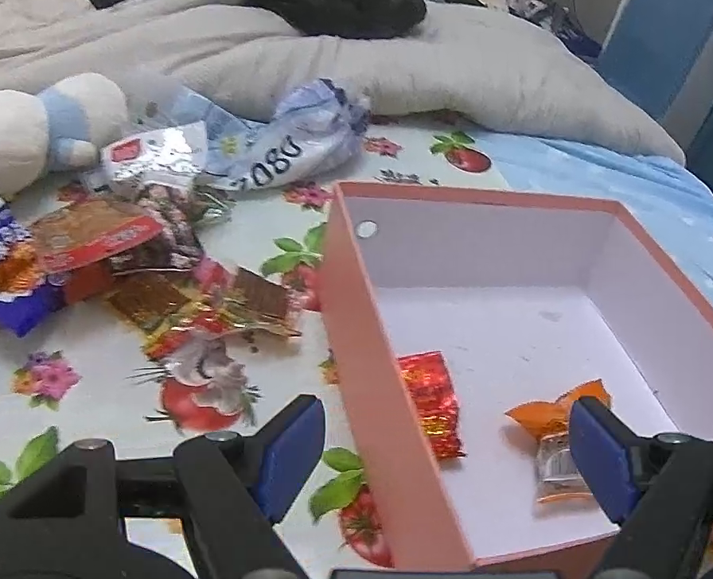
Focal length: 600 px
[request] Determine whether the pink box at x=371, y=320 is located at a distance greater than 300 mm from the camera. Reply YES or NO.
[reply] YES
[request] Would you say the stuffed toy at x=21, y=129 lies more than 900 mm from where the camera is? Reply YES or NO.
[reply] NO
[request] distance camera the point at x=49, y=147
Give it in mm.
[reply] I'd say 545 mm.
[request] Estimate the real-world distance between the pink box at x=371, y=320 and the point at x=49, y=147. Give it in mm.
[reply] My estimate is 401 mm.
